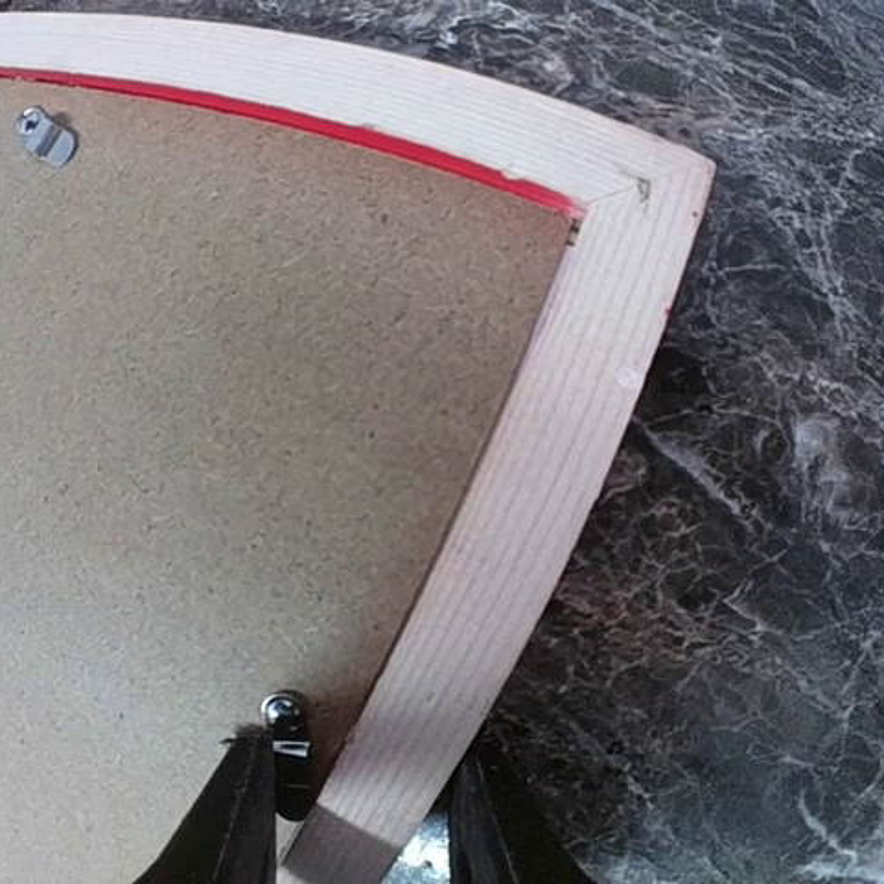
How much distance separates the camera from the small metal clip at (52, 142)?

11.0 centimetres.

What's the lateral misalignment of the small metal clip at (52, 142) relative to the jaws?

Left by 6.5 centimetres.

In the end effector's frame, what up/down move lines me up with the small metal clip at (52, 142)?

Up by 9.6 centimetres.

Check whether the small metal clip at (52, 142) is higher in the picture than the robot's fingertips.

Yes.

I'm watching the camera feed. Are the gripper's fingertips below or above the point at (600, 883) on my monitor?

Above.

